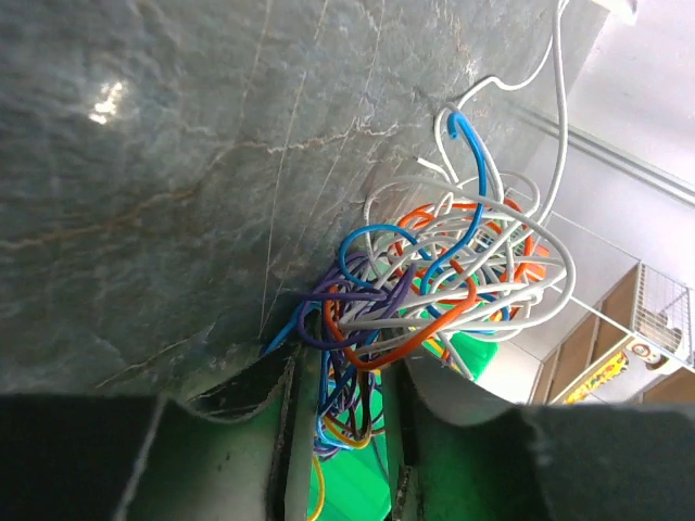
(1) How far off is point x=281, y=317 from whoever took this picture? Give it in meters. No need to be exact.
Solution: 0.13 meters.
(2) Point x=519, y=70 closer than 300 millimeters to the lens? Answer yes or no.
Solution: Yes.
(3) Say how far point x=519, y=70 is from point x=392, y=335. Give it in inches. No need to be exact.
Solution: 7 inches.
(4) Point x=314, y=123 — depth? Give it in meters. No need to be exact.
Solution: 0.08 meters.
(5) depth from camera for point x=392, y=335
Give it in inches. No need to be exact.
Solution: 5 inches.
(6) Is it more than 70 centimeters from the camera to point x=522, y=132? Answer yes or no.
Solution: No.
